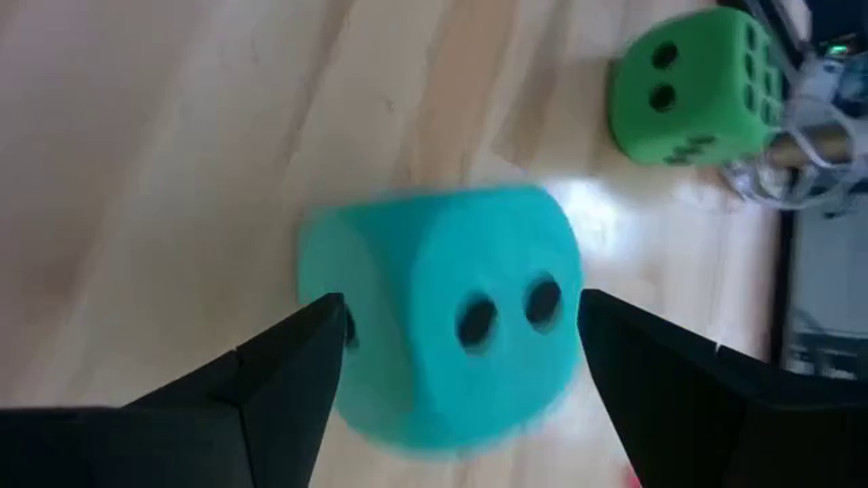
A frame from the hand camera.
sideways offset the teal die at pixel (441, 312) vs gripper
8 millimetres left, approximately.
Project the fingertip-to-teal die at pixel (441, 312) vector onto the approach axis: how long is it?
14 millimetres ahead.
